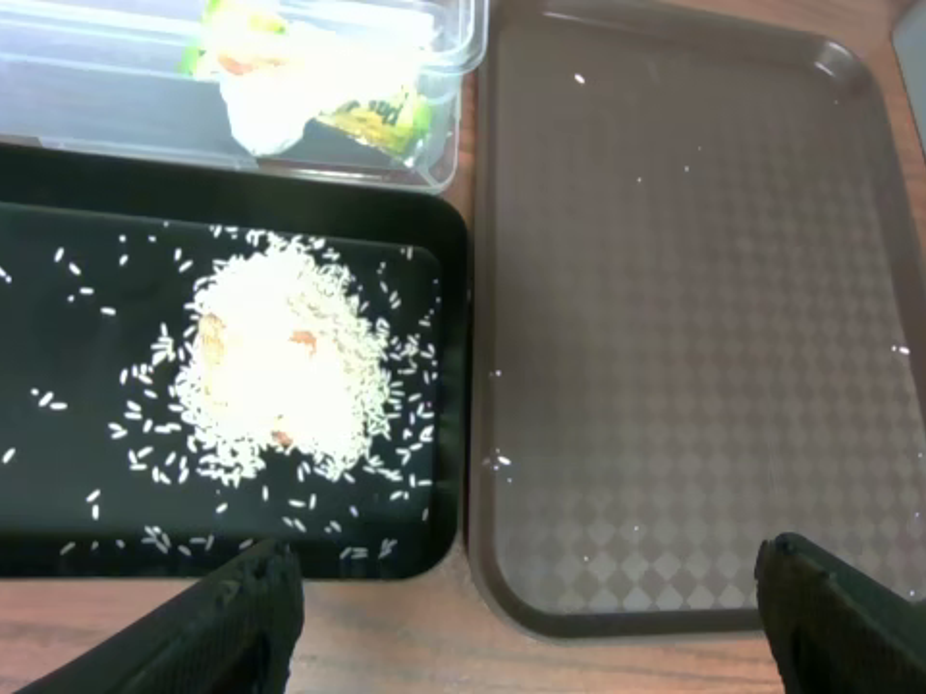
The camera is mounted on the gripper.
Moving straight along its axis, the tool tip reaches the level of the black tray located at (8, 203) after 24.1 centimetres.
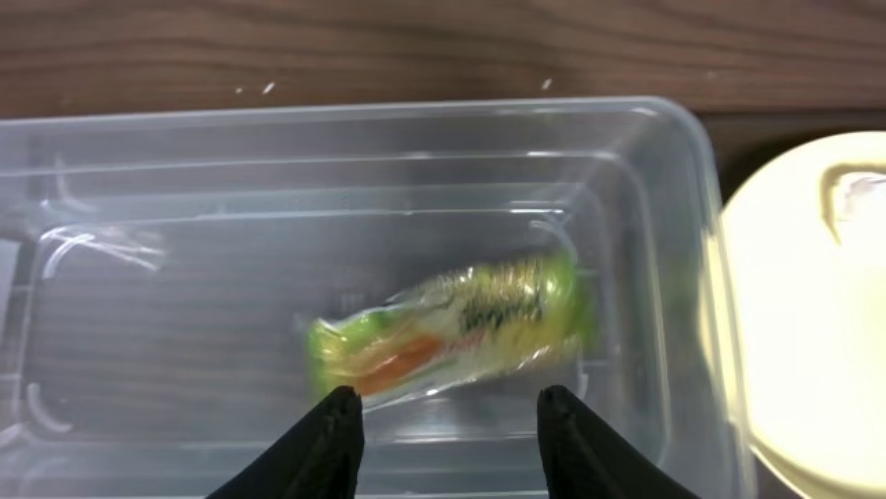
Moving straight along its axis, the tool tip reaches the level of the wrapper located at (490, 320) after 10.9 centimetres.
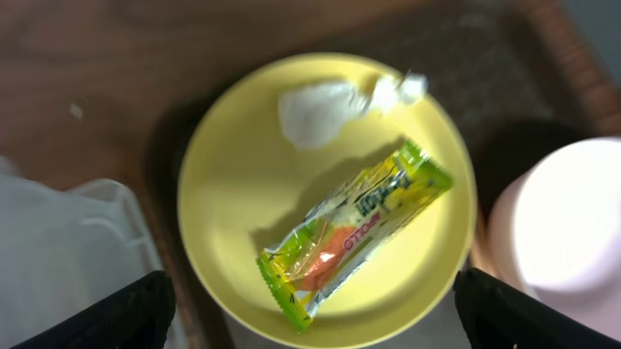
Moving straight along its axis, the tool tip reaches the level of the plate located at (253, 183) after 12.4 centimetres.
